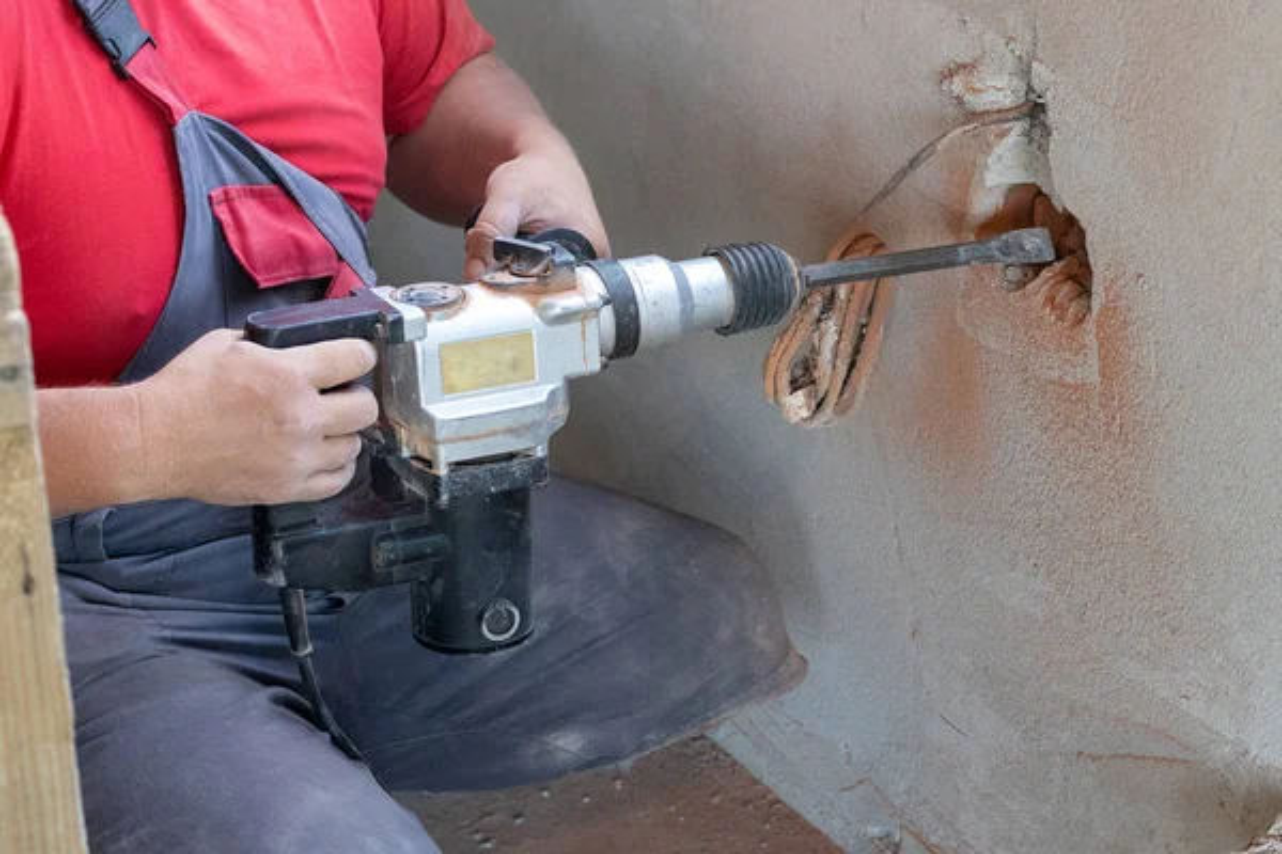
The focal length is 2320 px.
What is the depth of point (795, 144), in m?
1.775
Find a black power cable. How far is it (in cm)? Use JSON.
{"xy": [308, 673], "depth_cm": 162.5}
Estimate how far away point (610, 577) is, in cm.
183.9
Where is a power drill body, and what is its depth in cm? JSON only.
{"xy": [488, 415], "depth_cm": 146.6}
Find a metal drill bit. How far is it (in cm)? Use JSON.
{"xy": [936, 259], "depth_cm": 159.4}
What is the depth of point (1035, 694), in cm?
171.8
